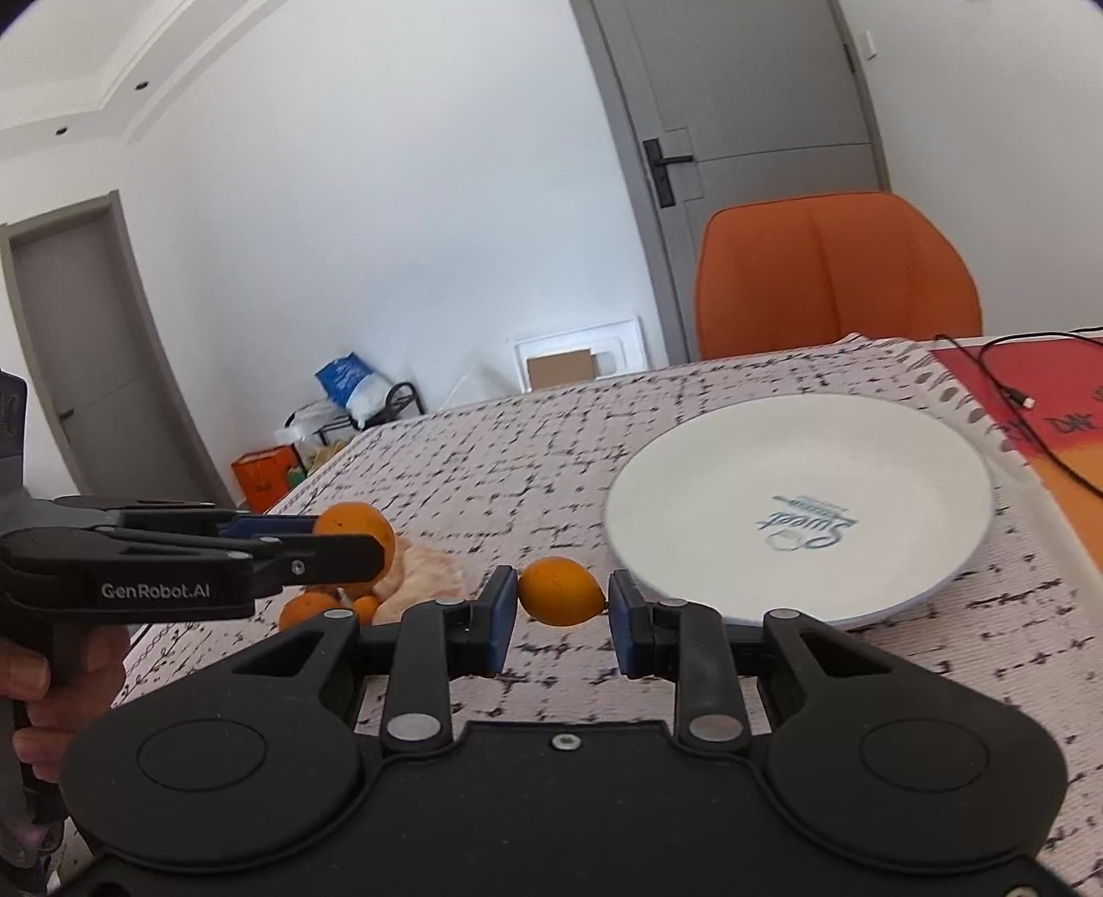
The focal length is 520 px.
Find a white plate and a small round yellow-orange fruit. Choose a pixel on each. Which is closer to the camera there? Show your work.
White plate: pixel (840, 509), depth ≈ 25.5 cm
Small round yellow-orange fruit: pixel (557, 590), depth ≈ 12.9 cm
Comparison: 12.9 < 25.5
Answer: small round yellow-orange fruit
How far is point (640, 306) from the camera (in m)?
1.693
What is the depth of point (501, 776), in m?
0.049
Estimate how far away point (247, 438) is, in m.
2.384
